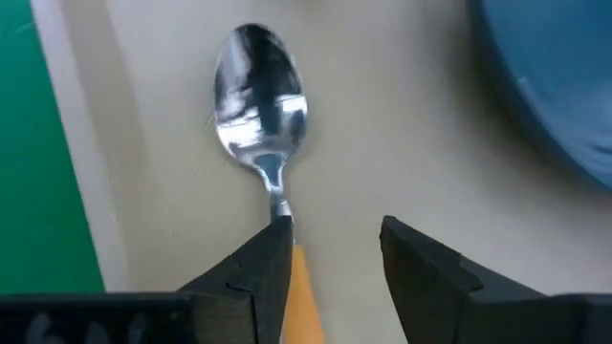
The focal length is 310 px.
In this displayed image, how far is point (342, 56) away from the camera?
0.174 meters

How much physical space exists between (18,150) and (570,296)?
0.191 m

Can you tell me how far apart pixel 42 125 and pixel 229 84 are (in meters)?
0.085

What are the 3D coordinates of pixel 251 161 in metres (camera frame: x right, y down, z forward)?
(-0.028, -0.007, 0.153)

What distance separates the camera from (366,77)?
17.5 centimetres

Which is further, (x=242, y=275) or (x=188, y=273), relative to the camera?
(x=188, y=273)

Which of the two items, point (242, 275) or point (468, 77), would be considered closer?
point (242, 275)

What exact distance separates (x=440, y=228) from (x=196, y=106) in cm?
14.6

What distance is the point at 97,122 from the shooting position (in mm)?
141

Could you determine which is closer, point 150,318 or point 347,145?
point 150,318

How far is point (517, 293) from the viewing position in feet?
0.183

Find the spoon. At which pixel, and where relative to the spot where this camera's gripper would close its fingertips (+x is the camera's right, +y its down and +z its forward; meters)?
[260,100], offset (-0.034, -0.056, 0.043)

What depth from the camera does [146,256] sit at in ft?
0.457

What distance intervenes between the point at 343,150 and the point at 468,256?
93mm

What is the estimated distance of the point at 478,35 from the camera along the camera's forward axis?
15.9 centimetres

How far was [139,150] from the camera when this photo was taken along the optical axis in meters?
0.145

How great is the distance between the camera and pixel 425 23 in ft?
0.613

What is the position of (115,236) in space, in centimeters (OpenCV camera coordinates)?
(-8.7, 2.8, 13.7)
